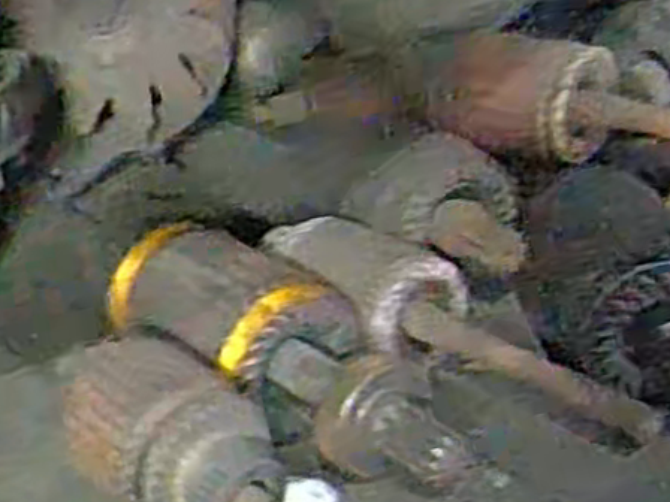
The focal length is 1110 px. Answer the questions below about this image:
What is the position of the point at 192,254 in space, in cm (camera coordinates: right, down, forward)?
(-5.3, 0.2, 41.1)

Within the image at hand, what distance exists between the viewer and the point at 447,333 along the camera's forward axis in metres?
0.429

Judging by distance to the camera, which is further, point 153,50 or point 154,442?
point 153,50

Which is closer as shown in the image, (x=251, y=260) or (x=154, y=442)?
(x=154, y=442)

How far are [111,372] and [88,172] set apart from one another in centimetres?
27.2

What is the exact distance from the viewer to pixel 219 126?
0.687m

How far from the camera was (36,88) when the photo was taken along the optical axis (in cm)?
59.8

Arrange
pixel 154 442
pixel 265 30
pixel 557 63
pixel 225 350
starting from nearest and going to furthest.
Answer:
pixel 154 442 < pixel 225 350 < pixel 557 63 < pixel 265 30

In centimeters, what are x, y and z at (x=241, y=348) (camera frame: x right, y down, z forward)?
(-3.2, 3.4, 37.8)

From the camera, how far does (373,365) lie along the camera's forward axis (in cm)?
36.1

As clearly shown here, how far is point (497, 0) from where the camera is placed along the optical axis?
2.146 feet

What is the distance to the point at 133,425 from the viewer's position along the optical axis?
33.8cm

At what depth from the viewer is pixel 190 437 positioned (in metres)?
0.336

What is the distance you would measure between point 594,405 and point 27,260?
333 mm

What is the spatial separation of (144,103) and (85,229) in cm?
7.5

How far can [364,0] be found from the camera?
0.686 meters

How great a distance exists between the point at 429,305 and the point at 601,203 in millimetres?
101

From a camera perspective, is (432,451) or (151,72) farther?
(151,72)

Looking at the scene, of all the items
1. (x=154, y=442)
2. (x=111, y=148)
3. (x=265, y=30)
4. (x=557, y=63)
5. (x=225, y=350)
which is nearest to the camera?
(x=154, y=442)

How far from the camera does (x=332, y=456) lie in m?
0.359

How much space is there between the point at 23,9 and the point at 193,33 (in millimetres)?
90

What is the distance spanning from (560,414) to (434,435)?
0.218 feet

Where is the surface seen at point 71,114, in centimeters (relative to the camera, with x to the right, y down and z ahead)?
(-14.2, -7.3, 60.4)
